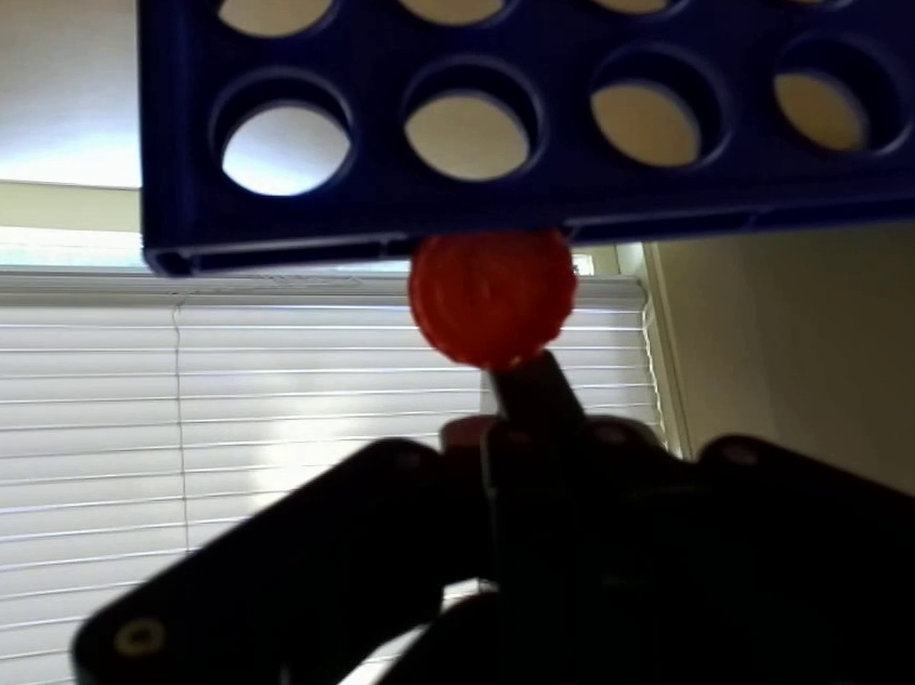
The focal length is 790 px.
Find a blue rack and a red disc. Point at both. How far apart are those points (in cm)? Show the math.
Blue rack: at (898, 25), depth ≈ 15.1 cm
Red disc: at (493, 282), depth ≈ 14.2 cm
Difference across the image ≈ 9.2 cm
Depth difference = 15.1 − 14.2 = 0.9 cm
Distance = √(difference across the image² + depth difference²) = √(9.2² + 0.9²) = 9.2 cm
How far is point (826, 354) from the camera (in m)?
0.860
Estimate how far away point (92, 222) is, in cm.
72.3
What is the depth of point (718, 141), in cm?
14.5
